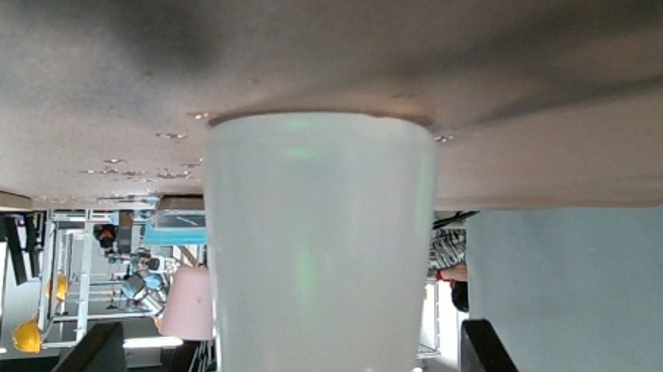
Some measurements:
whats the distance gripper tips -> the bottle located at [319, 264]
3.2 centimeters
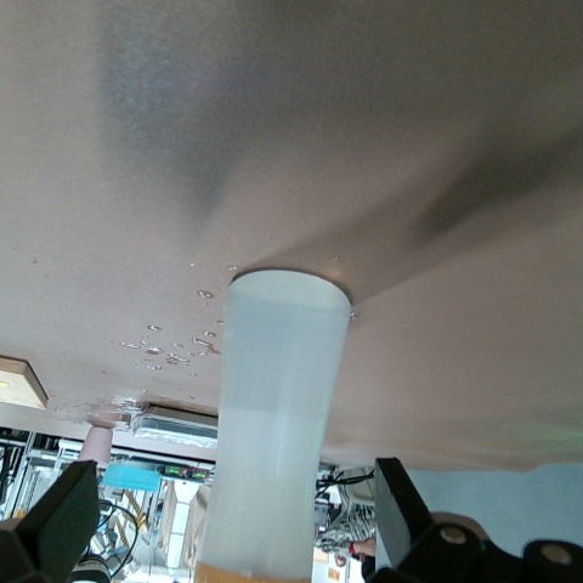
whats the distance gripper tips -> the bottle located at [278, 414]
6.0 centimeters
